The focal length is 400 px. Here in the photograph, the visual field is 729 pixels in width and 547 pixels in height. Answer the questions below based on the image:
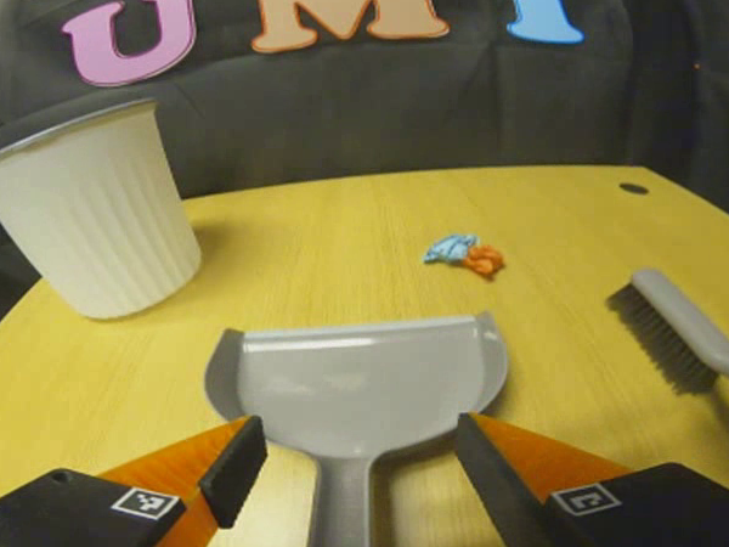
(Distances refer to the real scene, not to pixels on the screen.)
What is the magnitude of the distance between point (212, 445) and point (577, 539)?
113 mm

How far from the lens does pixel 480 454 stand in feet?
0.371

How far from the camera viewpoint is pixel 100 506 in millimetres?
59

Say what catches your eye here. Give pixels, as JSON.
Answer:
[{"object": "white ribbed garbage bin", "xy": [94, 208]}, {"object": "broom", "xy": [671, 323]}, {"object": "wooden desktop", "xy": [337, 238]}, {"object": "grey dustpan", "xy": [361, 384]}]

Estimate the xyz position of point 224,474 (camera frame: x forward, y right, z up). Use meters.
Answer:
(0.098, -0.043, -0.069)

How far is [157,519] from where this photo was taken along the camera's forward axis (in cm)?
6.0

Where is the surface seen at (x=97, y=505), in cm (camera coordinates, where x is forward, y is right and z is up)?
(5.9, -6.3, -6.1)

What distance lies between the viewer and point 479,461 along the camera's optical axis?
0.113 metres

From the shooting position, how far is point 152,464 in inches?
3.60

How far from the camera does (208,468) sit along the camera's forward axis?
0.095 metres

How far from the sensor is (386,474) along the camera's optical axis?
0.199 meters

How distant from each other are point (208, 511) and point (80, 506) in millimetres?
39

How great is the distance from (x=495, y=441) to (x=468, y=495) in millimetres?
104

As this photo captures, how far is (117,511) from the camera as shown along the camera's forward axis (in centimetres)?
5.9

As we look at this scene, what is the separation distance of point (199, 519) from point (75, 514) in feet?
0.117
